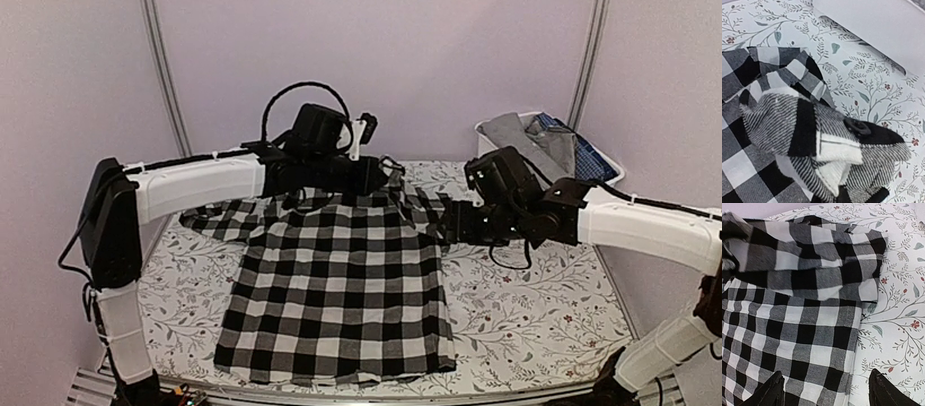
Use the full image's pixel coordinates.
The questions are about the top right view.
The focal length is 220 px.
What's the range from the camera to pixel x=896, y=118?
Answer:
40.2 cm
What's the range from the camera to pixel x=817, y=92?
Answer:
33.3 cm
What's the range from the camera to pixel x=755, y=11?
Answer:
40.3 cm
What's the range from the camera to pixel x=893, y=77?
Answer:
45.2 cm
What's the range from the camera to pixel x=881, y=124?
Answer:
38.4 cm
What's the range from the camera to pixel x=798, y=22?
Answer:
42.7 cm
